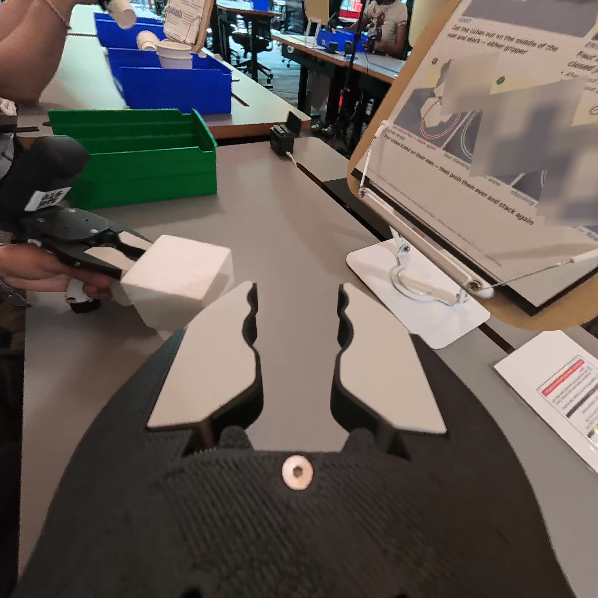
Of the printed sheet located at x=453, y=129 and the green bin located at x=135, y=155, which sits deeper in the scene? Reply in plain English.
Of the printed sheet located at x=453, y=129 and the green bin located at x=135, y=155, the one with the larger depth is the green bin.
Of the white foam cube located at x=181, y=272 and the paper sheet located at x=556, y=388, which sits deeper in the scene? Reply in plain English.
Of the white foam cube located at x=181, y=272 and the paper sheet located at x=556, y=388, the one with the larger depth is the paper sheet.
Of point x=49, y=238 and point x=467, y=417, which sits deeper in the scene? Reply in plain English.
Of point x=49, y=238 and point x=467, y=417, the one with the larger depth is point x=49, y=238.
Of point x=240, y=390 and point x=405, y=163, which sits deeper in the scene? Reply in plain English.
Of point x=240, y=390 and point x=405, y=163, the one with the larger depth is point x=405, y=163.
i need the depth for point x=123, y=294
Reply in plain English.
The camera sees point x=123, y=294 at a depth of 0.297 m.
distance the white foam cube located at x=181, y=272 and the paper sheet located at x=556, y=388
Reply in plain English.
The real-world distance between the white foam cube located at x=181, y=272 and the paper sheet located at x=556, y=388 is approximately 0.502 m.
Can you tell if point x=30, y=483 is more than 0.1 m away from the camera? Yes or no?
Yes.
